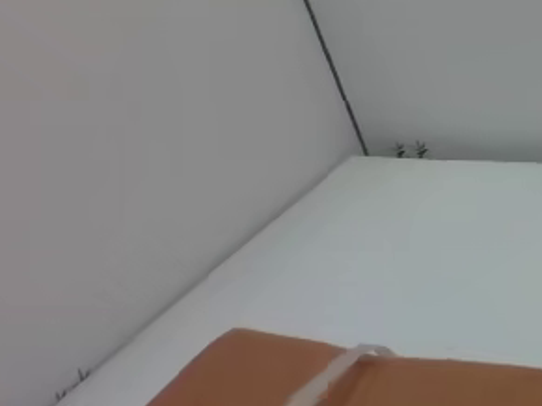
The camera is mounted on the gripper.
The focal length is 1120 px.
The estimated depth of the spot at (x=187, y=313) from the camera is 92.9 centimeters.
The estimated depth of the spot at (x=0, y=319) from the camera is 84.9 centimeters.
The estimated depth of the spot at (x=118, y=146) from the camera is 91.3 centimeters.
The estimated depth of the spot at (x=403, y=0) from the camera is 95.2 centimeters.
